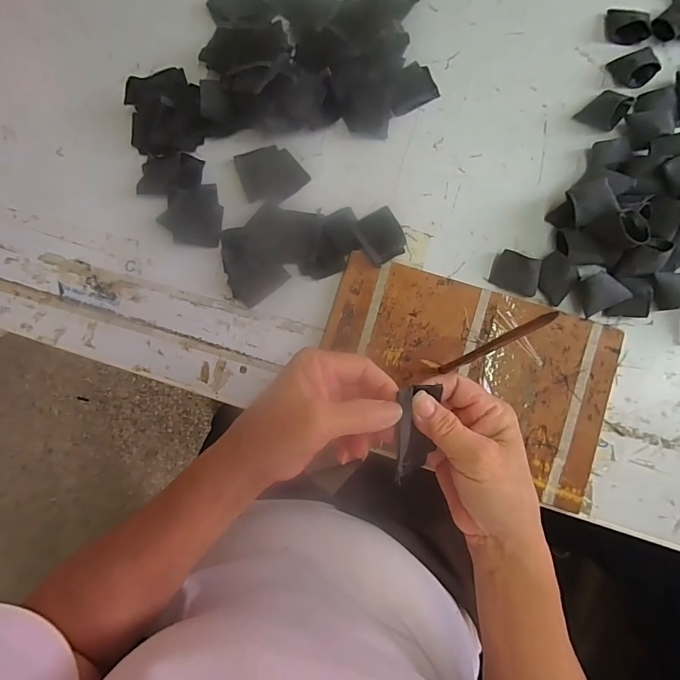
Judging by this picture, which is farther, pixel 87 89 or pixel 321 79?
pixel 87 89

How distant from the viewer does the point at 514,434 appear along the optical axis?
0.259m

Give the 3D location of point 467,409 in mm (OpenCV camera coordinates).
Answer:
(86, 47, 274)

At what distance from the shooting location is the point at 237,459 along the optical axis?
236 mm

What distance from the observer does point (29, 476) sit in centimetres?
124.1

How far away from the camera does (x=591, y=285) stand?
380 millimetres

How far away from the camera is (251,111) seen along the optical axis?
1.436 feet

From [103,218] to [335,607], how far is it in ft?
1.464

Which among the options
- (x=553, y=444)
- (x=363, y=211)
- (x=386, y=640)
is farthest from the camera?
(x=363, y=211)

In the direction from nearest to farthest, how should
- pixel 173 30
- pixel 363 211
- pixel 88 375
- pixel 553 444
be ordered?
1. pixel 553 444
2. pixel 363 211
3. pixel 173 30
4. pixel 88 375

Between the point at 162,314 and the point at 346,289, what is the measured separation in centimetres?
19.5

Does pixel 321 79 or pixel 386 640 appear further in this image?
pixel 321 79

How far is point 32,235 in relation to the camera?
44.6 centimetres

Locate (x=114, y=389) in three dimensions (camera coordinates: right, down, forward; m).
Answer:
(-0.673, 0.148, 1.210)

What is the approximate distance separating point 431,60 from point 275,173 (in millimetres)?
211

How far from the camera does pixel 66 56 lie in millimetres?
475

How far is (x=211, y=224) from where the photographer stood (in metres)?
0.427

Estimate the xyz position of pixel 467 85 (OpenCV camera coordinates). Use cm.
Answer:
(13.8, -27.7, 44.2)

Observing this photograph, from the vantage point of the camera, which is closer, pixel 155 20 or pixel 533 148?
pixel 533 148

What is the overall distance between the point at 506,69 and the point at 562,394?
1.155 ft

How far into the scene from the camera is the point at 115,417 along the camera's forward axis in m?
1.205

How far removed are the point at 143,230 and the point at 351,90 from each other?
26.8 cm

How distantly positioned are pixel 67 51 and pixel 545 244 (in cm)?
58.4
